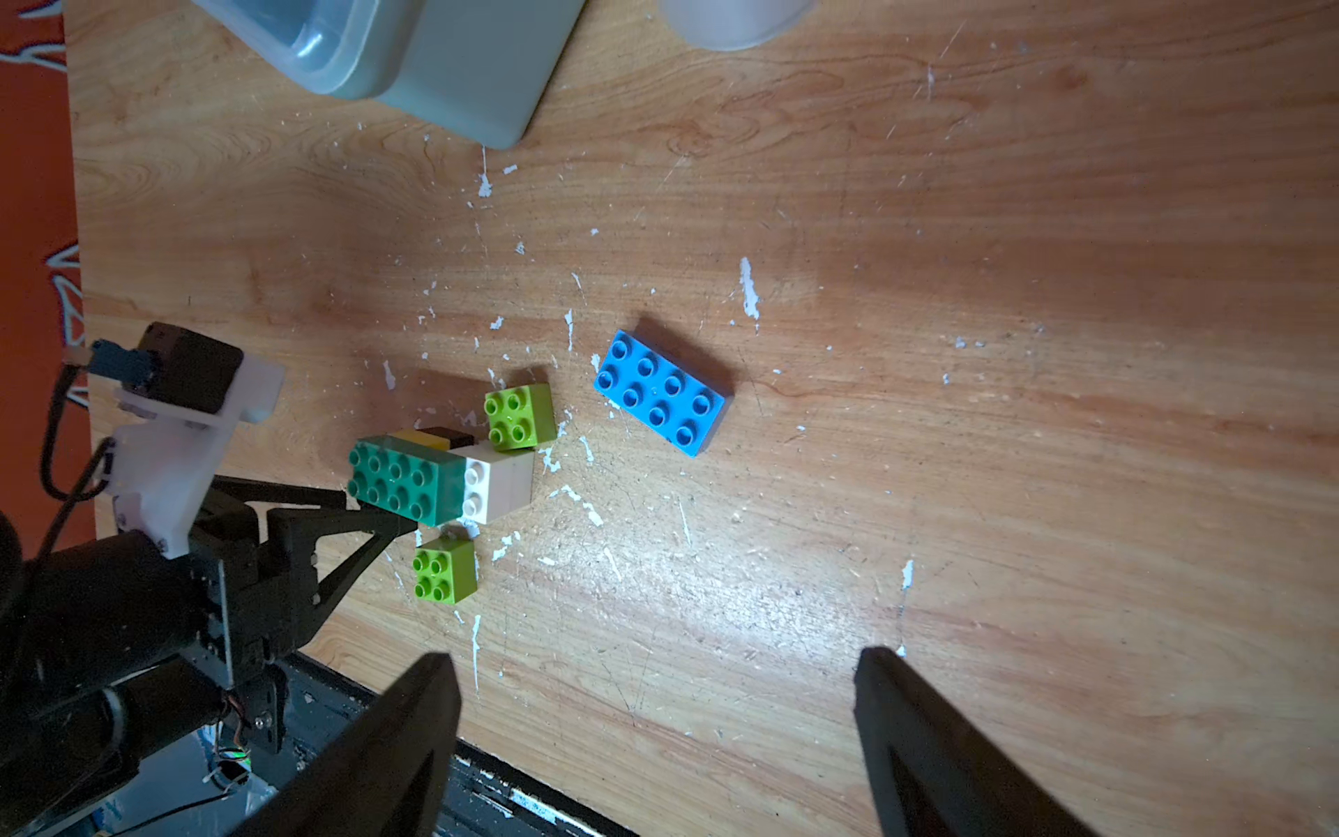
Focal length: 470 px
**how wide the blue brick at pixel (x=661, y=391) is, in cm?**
About 3.1 cm, judging by the image.

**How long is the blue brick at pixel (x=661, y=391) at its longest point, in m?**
I'd put the blue brick at pixel (x=661, y=391) at 0.065 m.

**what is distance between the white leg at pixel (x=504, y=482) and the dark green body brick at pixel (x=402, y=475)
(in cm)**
I'd say 5.2 cm.

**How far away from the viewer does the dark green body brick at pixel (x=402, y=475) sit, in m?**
Around 0.247 m.

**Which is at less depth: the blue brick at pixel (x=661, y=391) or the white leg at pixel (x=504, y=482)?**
The blue brick is closest.

